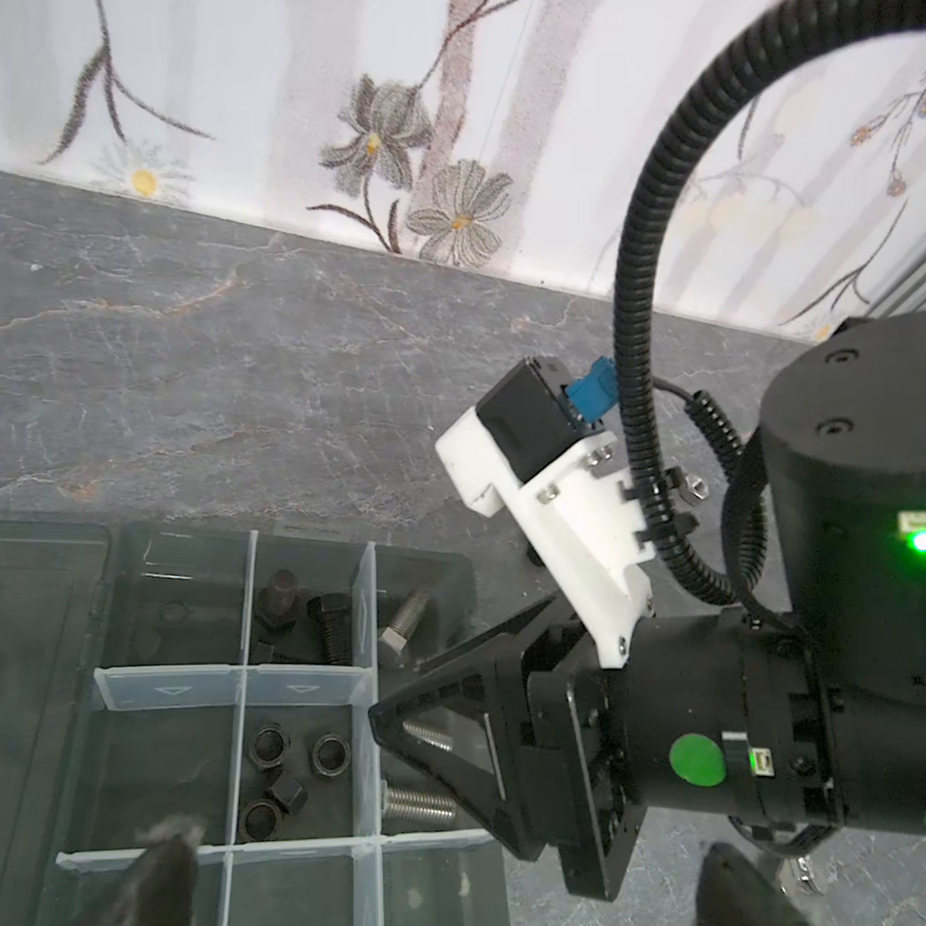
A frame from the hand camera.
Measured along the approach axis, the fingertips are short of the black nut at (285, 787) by 15.8 cm.
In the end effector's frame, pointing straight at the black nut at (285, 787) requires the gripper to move down.
